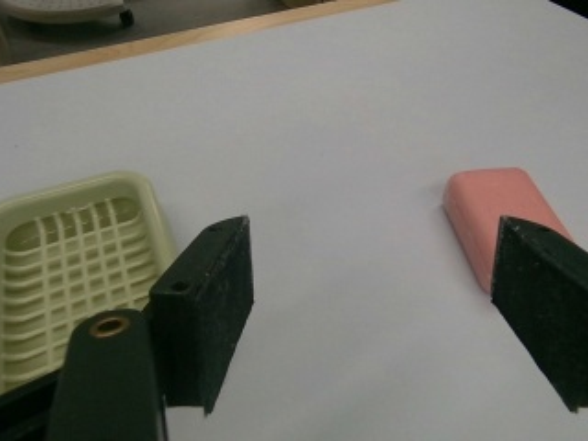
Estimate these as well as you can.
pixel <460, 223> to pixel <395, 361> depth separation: 1.4 inches
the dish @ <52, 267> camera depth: 8.4 inches
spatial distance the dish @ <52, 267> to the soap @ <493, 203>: 9.4 inches
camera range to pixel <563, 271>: 2.8 inches
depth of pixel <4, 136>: 11.9 inches
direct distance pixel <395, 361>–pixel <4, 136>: 12.0 inches
